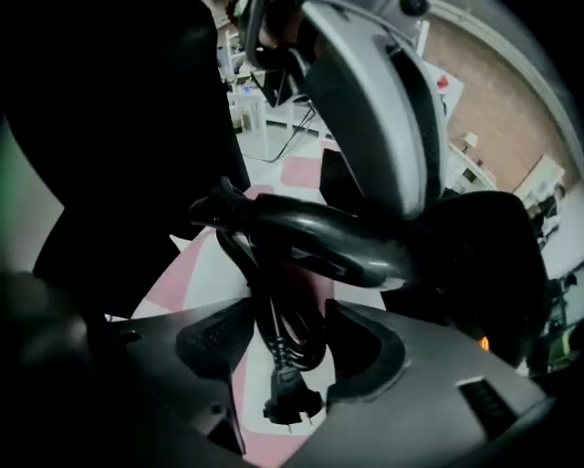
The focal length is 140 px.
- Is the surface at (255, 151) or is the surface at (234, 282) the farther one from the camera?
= surface at (255, 151)
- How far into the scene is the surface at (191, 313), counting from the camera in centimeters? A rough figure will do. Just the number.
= 5
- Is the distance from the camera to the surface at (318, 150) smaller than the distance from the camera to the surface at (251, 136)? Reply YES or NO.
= YES
